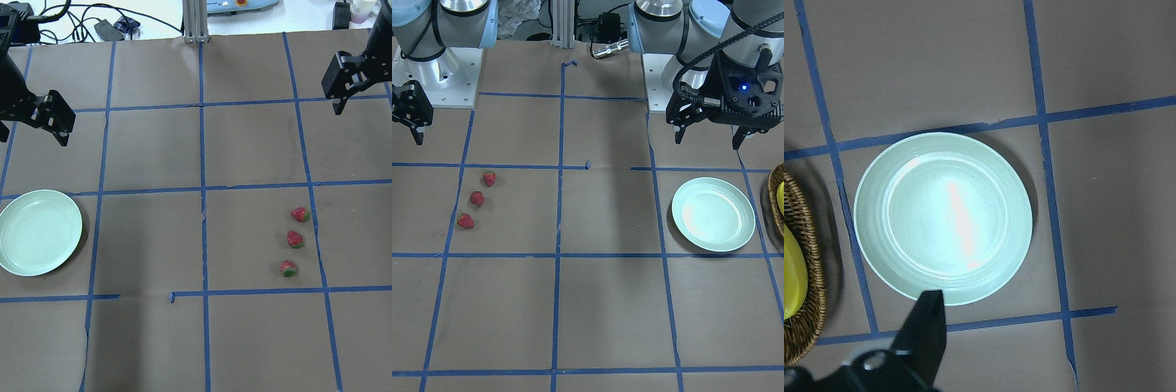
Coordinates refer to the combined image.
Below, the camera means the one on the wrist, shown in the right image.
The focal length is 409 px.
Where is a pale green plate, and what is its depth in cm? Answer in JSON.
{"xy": [944, 216], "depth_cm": 46.8}
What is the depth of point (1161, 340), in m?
0.504
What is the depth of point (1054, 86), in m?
0.440
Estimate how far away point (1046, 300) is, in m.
0.495
